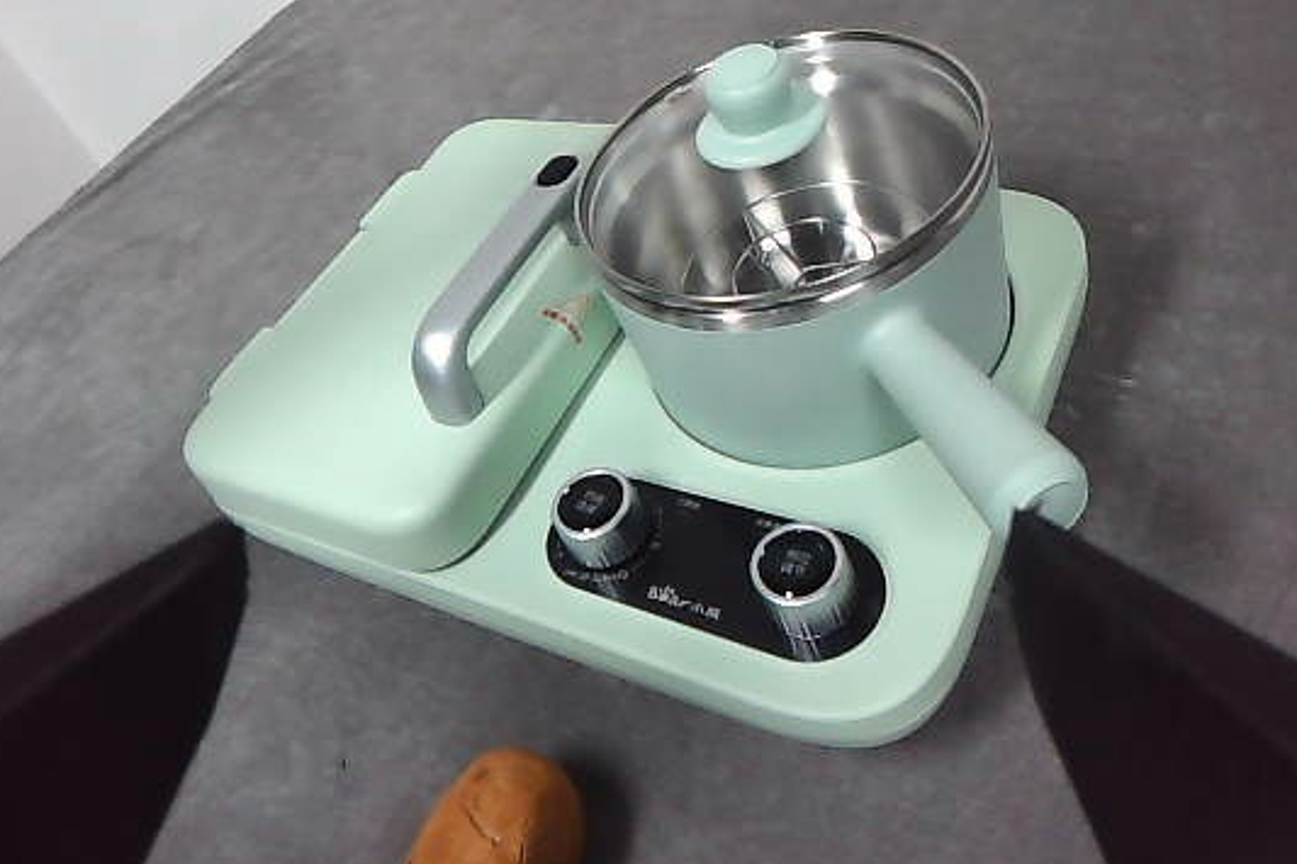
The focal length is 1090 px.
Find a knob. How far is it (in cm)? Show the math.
Position in the image: (804, 578)
Endpoints: (778, 527), (831, 631)
Span in the image = √((831 - 778)² + (631 - 527)²) = 117 px
True span ≈ 3.8 cm
Depth = focal length · true span / span in the image = 1090 · 3.8 / 117 = 35.4 cm
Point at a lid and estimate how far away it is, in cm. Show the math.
Position in the image: (804, 169)
Endpoints: (591, 251), (982, 100)
Span in the image = √((982 - 591)² + (251 - 100)²) = 419 px
True span ≈ 14.8 cm
Depth = focal length · true span / span in the image = 1090 · 14.8 / 419 = 38.5 cm
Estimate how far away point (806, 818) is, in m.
0.378
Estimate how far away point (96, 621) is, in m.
0.097
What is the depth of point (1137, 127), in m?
0.568
